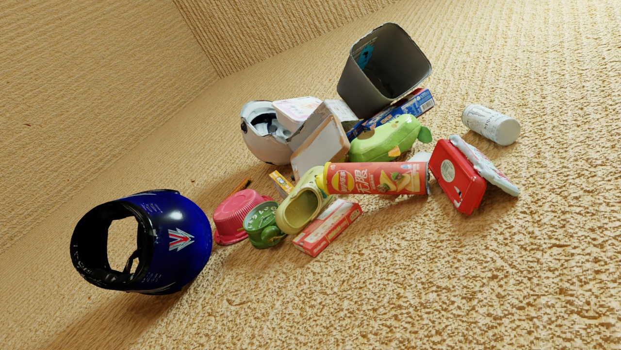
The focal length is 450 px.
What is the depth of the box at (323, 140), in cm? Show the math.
Edges: (353, 112), (293, 176)
Real span parallel to the image plane: about 22.9 cm
Span in pixels = sqrt((353 - 293)^2 + (176 - 112)^2) = 88 px
Distance from the camera = focal length * real span / span in pixels = 450 * 22.9 / 88 = 117.1 cm
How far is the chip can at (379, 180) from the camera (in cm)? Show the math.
Edges: (316, 178), (428, 178)
Real span parallel to the image plane: about 23.4 cm
Span in pixels = 428 - 316 = 112 px
Distance from the camera = focal length * real span / span in pixels = 450 * 23.4 / 112 = 94.0 cm
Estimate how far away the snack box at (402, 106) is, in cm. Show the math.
Edges: (364, 130), (429, 90)
Real span parallel to the image plane: about 21.4 cm
Span in pixels = sqrt((429 - 364)^2 + (130 - 90)^2) = 76 px
Distance from the camera = focal length * real span / span in pixels = 450 * 21.4 / 76 = 126.7 cm
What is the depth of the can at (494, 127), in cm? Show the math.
Edges: (462, 113), (518, 136)
Real span parallel to the image plane: about 13.2 cm
Span in pixels = sqrt((518 - 462)^2 + (136 - 113)^2) = 61 px
Distance from the camera = focal length * real span / span in pixels = 450 * 13.2 / 61 = 97.4 cm
